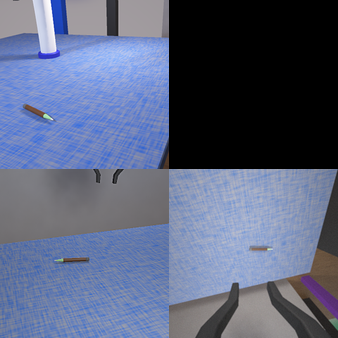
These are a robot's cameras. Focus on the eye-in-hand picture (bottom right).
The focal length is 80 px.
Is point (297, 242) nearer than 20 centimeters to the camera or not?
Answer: no
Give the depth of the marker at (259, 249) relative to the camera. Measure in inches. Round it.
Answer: 13
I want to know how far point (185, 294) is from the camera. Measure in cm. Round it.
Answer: 36
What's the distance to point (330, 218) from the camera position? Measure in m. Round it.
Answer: 0.55
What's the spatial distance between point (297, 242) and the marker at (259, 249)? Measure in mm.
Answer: 170
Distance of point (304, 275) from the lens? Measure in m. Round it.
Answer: 1.92
